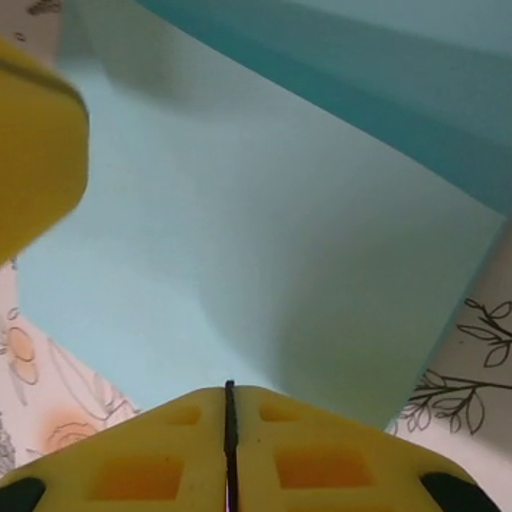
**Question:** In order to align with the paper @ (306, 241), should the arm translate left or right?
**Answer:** Right

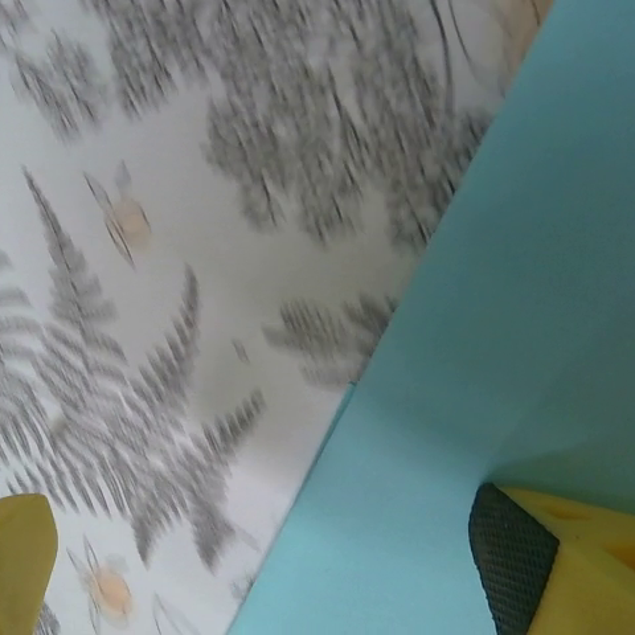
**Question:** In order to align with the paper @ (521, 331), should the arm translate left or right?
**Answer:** Right

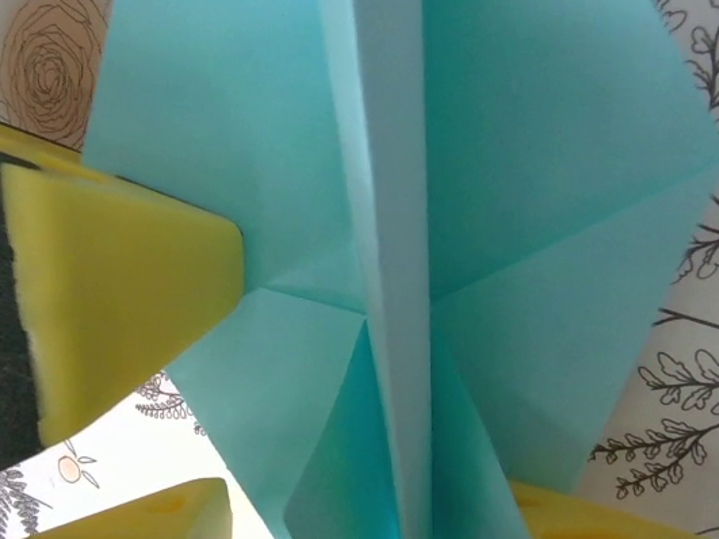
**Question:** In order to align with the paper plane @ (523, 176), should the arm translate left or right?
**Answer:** Right

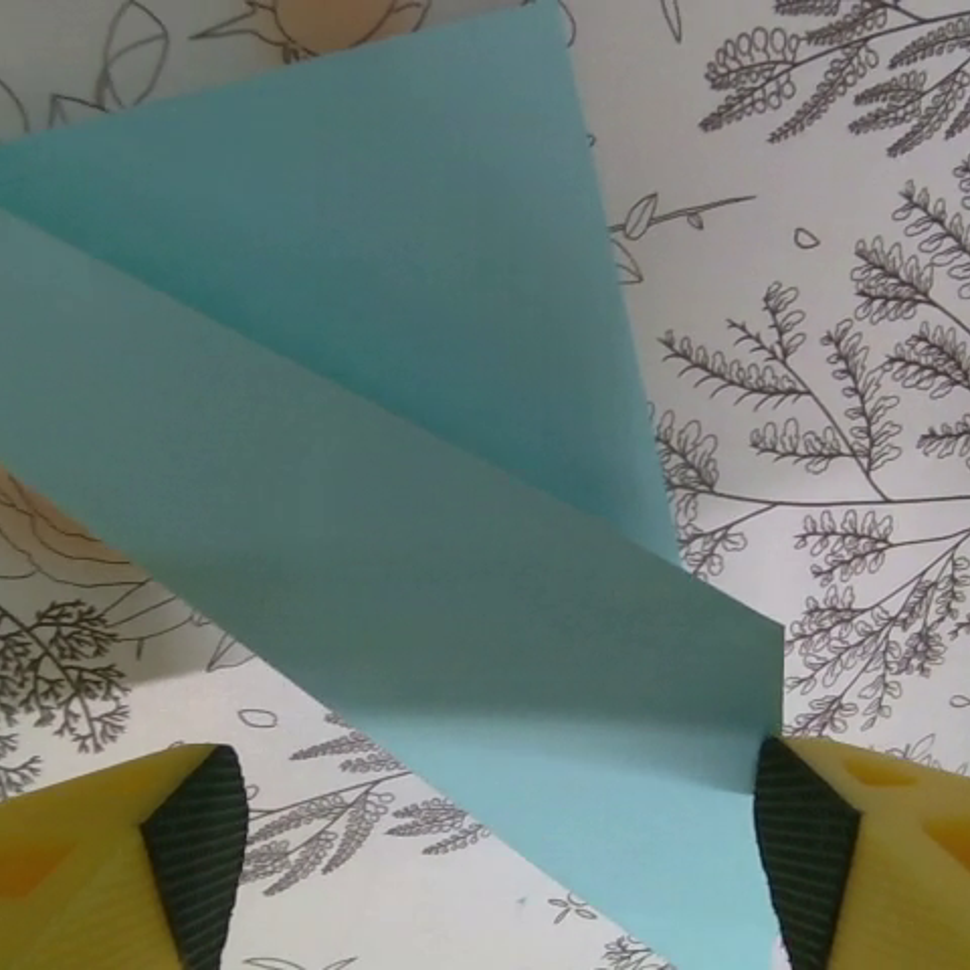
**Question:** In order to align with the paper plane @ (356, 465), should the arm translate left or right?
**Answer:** Left

